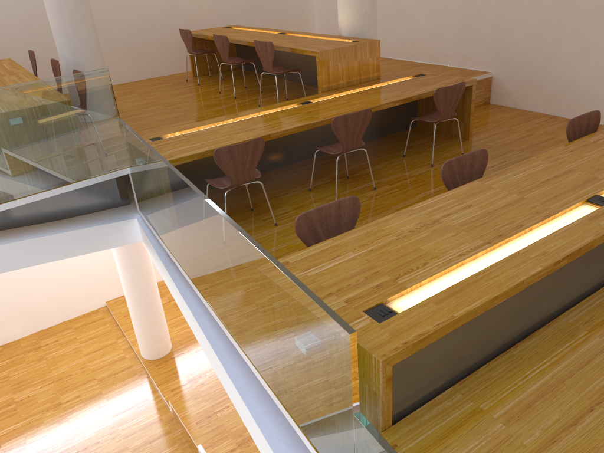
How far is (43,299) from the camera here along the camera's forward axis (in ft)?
25.9

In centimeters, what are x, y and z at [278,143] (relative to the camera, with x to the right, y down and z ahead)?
(-22, -78, 487)

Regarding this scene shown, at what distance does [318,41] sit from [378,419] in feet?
14.7

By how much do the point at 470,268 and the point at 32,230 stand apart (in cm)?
334

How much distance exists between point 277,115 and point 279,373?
8.71 ft

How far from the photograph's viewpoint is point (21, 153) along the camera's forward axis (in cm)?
368

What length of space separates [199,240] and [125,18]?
221 inches

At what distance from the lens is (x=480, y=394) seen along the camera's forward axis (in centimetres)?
191

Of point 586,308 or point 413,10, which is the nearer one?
point 586,308

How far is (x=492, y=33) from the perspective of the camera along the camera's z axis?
6.14m

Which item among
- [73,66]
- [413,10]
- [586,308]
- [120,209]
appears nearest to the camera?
[586,308]

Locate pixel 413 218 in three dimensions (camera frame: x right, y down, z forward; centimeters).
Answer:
(54, -4, 251)

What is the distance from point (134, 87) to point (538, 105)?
5135mm

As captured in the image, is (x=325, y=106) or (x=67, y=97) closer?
(x=67, y=97)

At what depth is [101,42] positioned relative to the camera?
7.14m

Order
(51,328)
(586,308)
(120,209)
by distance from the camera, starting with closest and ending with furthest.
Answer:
(586,308)
(120,209)
(51,328)

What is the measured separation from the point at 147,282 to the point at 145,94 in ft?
7.86

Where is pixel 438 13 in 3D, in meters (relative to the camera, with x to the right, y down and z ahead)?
(1.75, -2.73, 6.70)

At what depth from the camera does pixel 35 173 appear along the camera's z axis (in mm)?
3776

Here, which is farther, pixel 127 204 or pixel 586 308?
pixel 127 204

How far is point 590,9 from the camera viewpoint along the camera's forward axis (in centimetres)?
516

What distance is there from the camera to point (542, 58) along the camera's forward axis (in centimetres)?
573

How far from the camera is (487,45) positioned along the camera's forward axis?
6.25 m
